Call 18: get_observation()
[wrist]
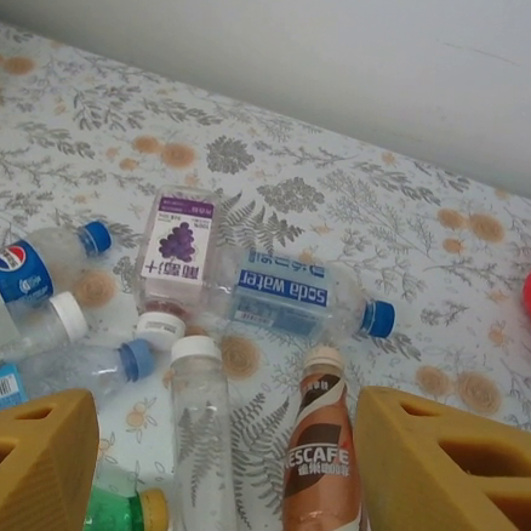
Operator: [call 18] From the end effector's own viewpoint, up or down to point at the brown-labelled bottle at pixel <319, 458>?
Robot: That's a move down.
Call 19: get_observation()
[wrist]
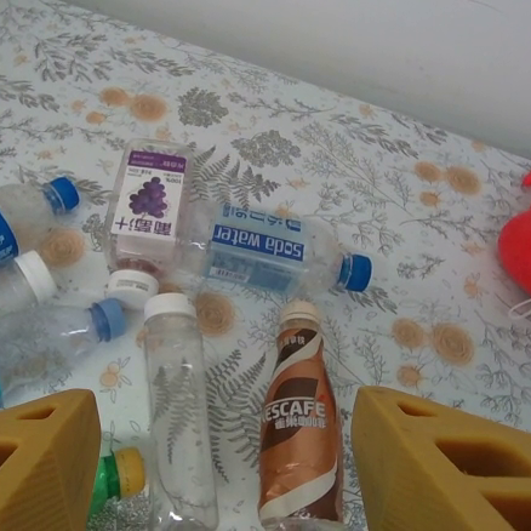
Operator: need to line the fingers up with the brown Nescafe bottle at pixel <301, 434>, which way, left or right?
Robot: Confirmed: right.
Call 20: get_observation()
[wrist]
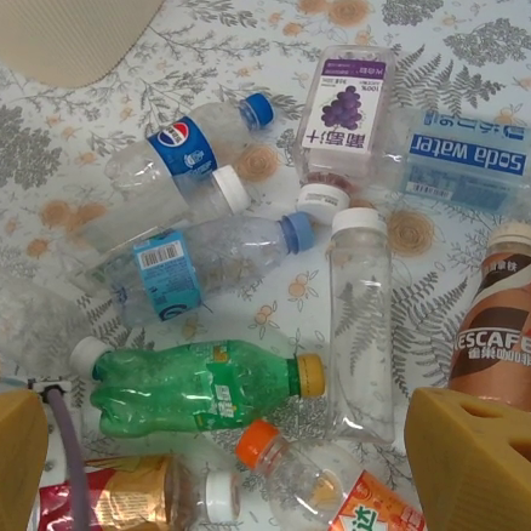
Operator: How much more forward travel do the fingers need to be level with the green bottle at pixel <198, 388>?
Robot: About 17.3 cm along the axis.
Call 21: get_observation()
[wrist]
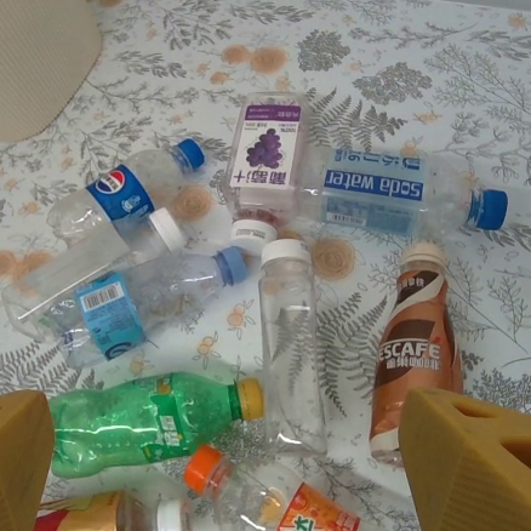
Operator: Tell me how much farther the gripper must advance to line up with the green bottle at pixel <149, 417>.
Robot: The green bottle at pixel <149, 417>: 17.6 cm.
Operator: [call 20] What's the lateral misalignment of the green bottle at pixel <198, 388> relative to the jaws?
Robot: Roughly 1.7 cm left.
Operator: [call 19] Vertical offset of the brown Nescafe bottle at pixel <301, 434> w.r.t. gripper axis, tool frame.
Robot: Just 18.0 cm down.
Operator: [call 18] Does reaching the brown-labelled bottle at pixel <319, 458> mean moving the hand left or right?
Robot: Pretty sure it's right.
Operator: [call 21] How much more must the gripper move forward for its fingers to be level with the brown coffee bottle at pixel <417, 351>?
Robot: About 18.2 cm along the axis.
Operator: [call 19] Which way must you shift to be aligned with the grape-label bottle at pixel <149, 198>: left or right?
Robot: Left, judging by the image.
